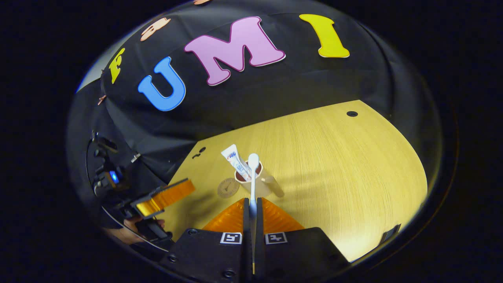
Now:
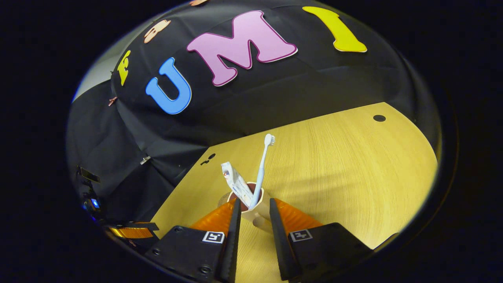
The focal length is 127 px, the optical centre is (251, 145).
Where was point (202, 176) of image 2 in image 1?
[194, 169]
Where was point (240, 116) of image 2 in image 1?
[230, 112]
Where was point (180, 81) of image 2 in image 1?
[175, 79]
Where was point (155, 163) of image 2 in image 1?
[145, 160]
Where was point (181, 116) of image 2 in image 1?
[173, 112]
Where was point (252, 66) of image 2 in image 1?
[244, 69]
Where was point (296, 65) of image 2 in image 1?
[282, 69]
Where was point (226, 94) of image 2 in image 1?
[219, 93]
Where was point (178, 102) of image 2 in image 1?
[171, 99]
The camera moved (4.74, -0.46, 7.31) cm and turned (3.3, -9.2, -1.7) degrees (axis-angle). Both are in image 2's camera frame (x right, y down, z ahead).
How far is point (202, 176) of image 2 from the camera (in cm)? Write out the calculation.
Match in image 1: (194, 169)
Lens distortion: too large to triangulate
Estimated depth ≈ 55.5 cm
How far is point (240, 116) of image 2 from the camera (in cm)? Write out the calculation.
Match in image 1: (230, 112)
Lens distortion: too large to triangulate
Estimated depth ≈ 56.1 cm
